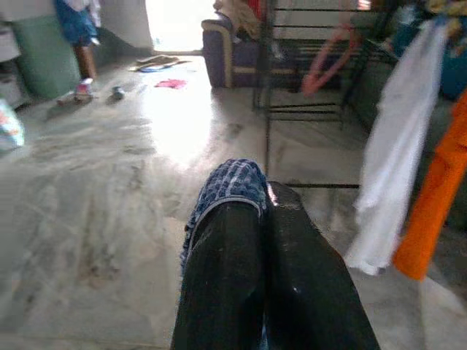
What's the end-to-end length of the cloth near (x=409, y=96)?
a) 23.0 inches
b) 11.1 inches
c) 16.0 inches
a
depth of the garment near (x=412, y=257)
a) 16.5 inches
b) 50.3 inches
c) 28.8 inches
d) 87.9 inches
c
